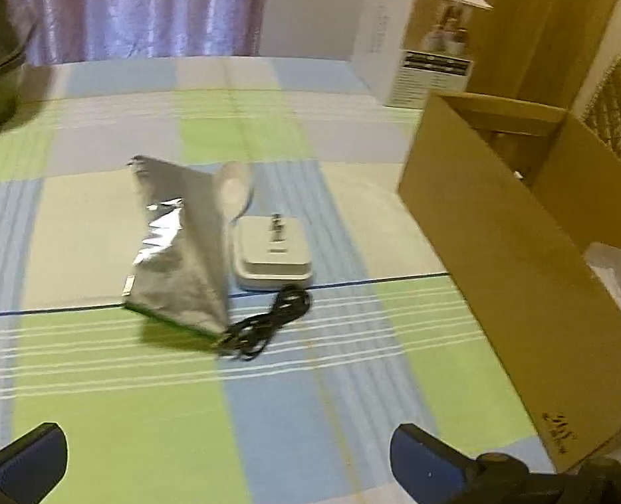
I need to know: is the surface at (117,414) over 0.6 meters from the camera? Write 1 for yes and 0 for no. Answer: 0
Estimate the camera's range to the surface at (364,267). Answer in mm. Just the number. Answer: 441
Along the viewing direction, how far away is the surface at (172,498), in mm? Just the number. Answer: 262
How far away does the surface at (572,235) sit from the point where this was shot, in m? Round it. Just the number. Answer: 0.55
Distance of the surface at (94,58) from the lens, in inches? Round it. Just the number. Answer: 55
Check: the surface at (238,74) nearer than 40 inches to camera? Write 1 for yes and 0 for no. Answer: 1
